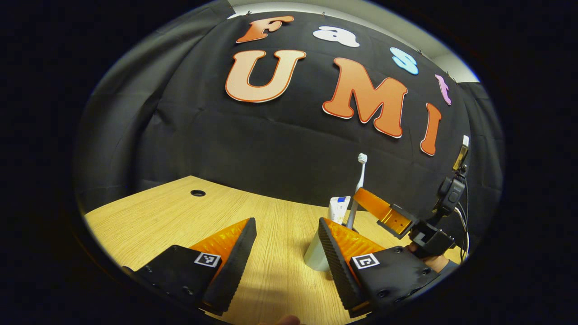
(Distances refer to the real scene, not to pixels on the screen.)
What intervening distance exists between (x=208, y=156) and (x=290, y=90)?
168mm

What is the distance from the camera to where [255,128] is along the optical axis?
0.19m

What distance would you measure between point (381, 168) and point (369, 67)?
200 millimetres

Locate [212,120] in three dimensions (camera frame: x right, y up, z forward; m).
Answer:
(-0.118, 0.079, 0.192)

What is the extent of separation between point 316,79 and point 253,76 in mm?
93

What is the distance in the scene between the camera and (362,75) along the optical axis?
0.16 meters

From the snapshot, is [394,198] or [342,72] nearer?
[342,72]

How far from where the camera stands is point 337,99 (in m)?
0.18

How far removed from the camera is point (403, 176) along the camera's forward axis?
215 millimetres

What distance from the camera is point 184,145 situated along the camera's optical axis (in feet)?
0.66

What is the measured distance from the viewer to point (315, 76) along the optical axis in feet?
0.56

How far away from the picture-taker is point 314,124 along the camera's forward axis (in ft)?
0.63

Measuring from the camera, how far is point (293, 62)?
164mm

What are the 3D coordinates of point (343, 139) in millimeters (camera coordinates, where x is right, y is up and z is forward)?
(79, 42, 197)

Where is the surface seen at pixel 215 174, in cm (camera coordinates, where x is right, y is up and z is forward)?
(-11.9, -1.6, 21.4)

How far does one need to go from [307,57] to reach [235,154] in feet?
0.68

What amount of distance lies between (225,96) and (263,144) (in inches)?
4.24

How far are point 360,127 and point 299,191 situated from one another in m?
0.15

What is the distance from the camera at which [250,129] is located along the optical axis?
0.639 feet
